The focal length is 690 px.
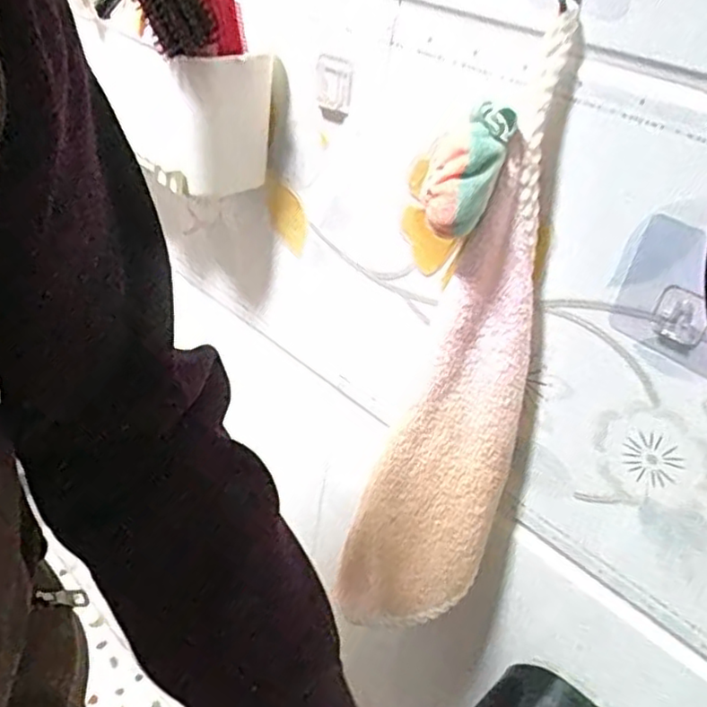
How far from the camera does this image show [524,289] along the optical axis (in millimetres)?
391

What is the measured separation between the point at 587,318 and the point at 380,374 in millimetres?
189

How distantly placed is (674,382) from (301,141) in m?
0.310

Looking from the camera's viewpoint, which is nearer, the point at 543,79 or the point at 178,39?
the point at 543,79

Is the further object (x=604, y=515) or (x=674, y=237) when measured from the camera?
(x=604, y=515)

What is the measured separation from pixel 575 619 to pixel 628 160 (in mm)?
304

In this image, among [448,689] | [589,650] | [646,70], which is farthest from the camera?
[448,689]

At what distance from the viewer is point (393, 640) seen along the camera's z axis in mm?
622

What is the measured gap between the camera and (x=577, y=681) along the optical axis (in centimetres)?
48.3

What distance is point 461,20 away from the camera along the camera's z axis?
41.0 centimetres

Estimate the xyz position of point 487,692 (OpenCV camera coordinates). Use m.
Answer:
(0.102, 0.259, 0.521)

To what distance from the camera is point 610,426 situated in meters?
0.405

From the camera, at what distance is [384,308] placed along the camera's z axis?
1.689 feet

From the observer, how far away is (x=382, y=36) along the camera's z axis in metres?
0.435

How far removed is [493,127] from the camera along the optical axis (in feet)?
1.198

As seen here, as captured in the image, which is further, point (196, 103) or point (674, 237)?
point (196, 103)

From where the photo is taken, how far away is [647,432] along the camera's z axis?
38.9 cm

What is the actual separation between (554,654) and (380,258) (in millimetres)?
312

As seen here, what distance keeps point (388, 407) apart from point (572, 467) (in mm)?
161

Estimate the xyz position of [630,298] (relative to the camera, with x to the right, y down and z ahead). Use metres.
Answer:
(0.150, -0.030, 0.371)

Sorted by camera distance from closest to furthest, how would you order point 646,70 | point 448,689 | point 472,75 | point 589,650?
point 646,70
point 472,75
point 589,650
point 448,689

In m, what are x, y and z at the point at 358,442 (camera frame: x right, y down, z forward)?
(0.004, 0.078, 0.600)

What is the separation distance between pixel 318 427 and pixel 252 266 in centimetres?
15.8
